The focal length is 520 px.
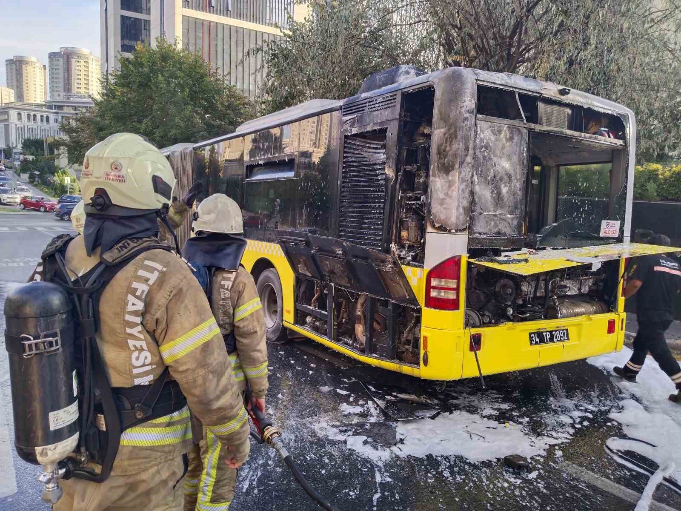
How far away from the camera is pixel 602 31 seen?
8.41m

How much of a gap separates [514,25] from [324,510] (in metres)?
8.47

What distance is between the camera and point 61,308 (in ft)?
5.51

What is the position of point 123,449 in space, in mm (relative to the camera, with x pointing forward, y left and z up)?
(1815, 763, -684)

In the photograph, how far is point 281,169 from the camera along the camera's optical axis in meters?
6.55

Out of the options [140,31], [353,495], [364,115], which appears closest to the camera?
[353,495]

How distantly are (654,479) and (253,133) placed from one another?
6.01m

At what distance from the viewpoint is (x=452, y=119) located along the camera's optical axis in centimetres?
409

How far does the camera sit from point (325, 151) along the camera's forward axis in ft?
18.1

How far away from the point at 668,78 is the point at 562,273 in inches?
257

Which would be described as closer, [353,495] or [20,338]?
[20,338]

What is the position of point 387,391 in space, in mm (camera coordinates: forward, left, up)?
(5148, -469, -1357)

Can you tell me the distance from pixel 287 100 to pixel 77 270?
13.5 metres

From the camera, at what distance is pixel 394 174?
4.49 m

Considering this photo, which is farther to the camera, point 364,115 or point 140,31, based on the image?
point 140,31

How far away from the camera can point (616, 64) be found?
8.69 metres

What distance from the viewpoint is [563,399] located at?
5047mm

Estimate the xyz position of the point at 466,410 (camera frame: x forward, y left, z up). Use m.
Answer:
(4.69, -1.14, -1.41)

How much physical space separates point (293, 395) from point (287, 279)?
1810mm

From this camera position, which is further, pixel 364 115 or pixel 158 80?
pixel 158 80

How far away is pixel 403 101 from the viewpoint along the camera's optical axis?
446cm

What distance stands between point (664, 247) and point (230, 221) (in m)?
4.00

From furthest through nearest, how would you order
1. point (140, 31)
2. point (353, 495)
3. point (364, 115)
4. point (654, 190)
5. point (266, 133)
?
point (140, 31) → point (654, 190) → point (266, 133) → point (364, 115) → point (353, 495)
